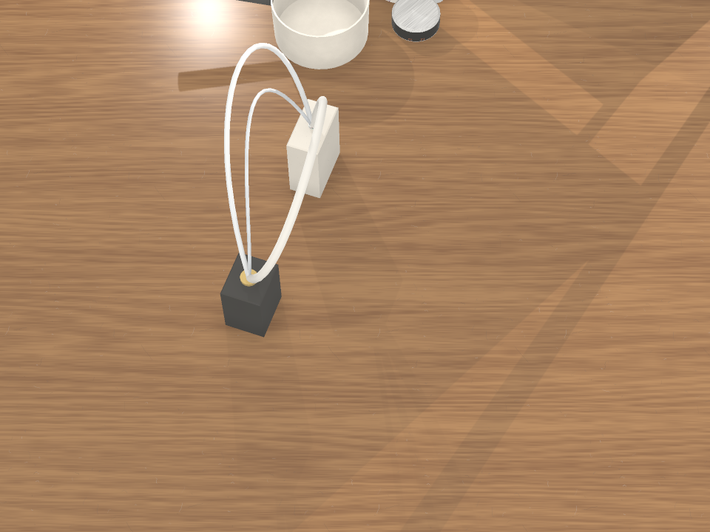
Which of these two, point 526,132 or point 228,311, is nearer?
point 228,311

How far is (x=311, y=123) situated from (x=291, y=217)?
225 mm

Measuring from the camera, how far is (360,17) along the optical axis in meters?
2.761

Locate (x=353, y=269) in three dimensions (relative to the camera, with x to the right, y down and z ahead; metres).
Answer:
(-0.003, 0.005, 2.631)

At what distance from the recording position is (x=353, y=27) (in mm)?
2755

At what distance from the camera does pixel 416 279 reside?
2.620 m

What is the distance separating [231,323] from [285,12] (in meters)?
0.630

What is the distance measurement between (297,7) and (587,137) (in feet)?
1.868

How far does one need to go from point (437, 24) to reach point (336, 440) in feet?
2.607

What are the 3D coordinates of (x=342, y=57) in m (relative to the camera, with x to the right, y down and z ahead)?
(-0.021, -0.362, 2.810)

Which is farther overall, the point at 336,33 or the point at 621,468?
the point at 336,33

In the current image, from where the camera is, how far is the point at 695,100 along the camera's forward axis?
2.786 metres

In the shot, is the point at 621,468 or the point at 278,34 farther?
the point at 278,34

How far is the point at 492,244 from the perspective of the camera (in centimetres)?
265.1

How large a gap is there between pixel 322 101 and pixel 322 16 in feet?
1.393

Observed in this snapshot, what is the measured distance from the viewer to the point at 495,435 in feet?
8.156

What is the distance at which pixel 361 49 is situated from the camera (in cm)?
284.0

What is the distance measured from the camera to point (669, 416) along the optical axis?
2499mm

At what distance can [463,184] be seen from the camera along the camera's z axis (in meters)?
2.708

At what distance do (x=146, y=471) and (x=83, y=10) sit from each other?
89.5 centimetres

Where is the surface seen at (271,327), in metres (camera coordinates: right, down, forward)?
(-0.132, 0.098, 2.580)
